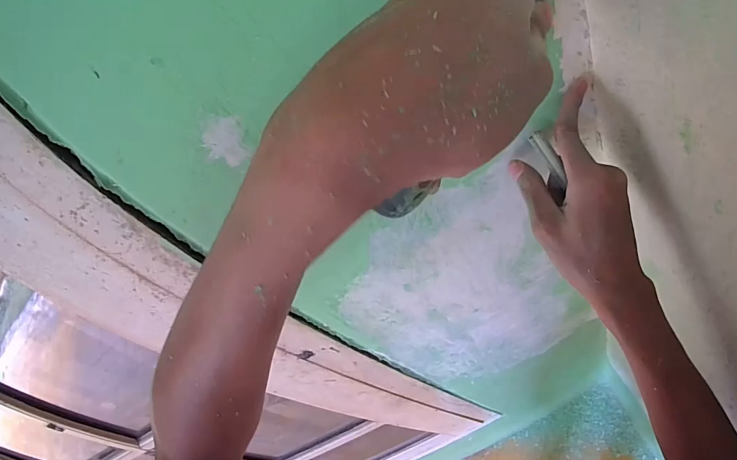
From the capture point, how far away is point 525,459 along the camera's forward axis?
4.154 ft

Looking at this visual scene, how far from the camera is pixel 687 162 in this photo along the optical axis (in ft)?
0.721

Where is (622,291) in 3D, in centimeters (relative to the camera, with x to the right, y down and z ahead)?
(17.6, 4.5, 26.6)

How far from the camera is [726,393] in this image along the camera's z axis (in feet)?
0.996

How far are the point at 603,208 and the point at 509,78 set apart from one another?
0.183 meters

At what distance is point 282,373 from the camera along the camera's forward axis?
19.06 inches

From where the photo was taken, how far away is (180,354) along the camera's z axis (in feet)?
0.606

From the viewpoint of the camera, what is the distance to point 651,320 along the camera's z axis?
10.40 inches

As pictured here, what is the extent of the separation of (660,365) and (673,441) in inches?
3.44

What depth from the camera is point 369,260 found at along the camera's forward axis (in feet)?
1.231

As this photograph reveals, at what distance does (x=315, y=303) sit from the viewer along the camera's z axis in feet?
1.316

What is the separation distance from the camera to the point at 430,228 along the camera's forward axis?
1.210ft

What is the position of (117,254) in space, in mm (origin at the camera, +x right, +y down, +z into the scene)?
(-187, 17, 281)

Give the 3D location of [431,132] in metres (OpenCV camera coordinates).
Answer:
(0.017, -0.027, 0.118)

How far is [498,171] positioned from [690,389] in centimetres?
24.7
